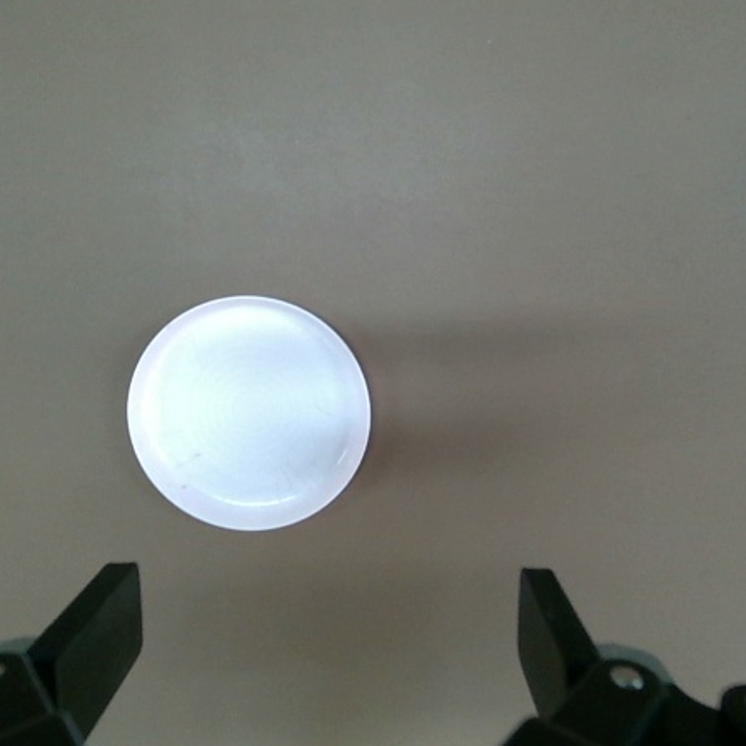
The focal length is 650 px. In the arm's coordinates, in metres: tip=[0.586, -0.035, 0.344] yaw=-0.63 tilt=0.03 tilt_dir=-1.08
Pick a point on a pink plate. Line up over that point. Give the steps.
Pink plate: pixel (249, 411)
Where the gripper would land: (346, 367)
Error right in the image ≈ -0.078 m
Error up in the image ≈ -0.034 m
Image right, in the arm's axes = (cos(yaw), sin(yaw)) = (cos(-0.63), sin(-0.63)) = (0.808, -0.589)
Image up, in the arm's axes = (-sin(yaw), cos(yaw)) = (0.589, 0.808)
Move = error right × image right + error up × image up = -0.078 × (0.808, -0.589) + (-0.034) × (0.589, 0.808) = (-0.083, 0.018) m
New position = tip + move = (0.586, -0.035) + (-0.083, 0.018) = (0.503, -0.017) m
Length of the move = √((-0.083)² + 0.018²) = 0.085 m
Lined up before the move (within 0.02 m)? 0.085 ≥ 0.02, so no
